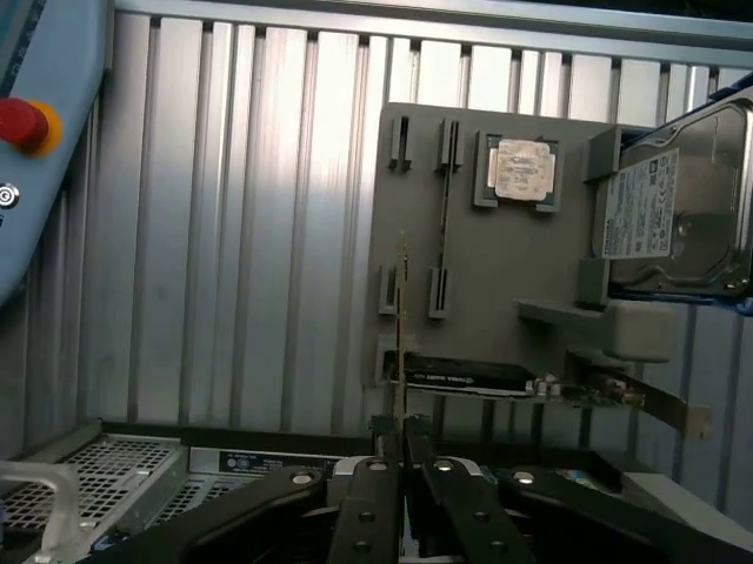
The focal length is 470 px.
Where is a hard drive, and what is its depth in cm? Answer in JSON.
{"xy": [673, 232], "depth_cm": 25.6}
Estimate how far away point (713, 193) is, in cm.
23.0
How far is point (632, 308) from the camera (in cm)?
21.9
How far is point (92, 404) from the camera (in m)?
0.352
